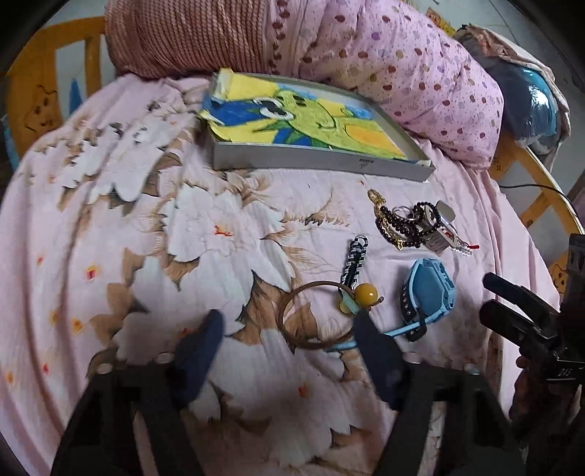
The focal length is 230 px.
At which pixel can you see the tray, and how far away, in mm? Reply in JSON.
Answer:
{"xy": [318, 161], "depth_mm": 238}

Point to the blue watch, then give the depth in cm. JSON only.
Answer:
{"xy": [431, 289], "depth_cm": 16.2}

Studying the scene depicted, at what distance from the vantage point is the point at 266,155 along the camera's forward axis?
214 millimetres

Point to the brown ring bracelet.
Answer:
(314,318)

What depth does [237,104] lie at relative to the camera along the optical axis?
0.295 meters

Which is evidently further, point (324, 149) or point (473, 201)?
point (473, 201)

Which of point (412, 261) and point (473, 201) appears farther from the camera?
point (473, 201)

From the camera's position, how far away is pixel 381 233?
0.218 m

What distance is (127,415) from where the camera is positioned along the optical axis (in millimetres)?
48

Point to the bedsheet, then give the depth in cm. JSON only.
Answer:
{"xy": [153, 234], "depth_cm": 13.6}

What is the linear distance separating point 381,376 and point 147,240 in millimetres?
157

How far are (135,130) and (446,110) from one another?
603 millimetres

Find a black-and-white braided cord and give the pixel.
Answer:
(354, 261)

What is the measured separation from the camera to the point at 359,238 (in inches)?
7.75

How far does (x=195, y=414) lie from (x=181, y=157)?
19.9cm

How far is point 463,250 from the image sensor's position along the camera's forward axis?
0.819ft

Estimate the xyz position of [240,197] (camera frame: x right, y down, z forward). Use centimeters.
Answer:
(-4.3, -5.1, 19.3)

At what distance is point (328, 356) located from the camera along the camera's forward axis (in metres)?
0.136

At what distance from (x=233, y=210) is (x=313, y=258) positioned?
0.250ft

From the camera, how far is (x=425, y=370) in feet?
0.204

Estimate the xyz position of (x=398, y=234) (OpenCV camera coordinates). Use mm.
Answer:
(120, -22, 225)

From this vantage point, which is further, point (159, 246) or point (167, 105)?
point (167, 105)
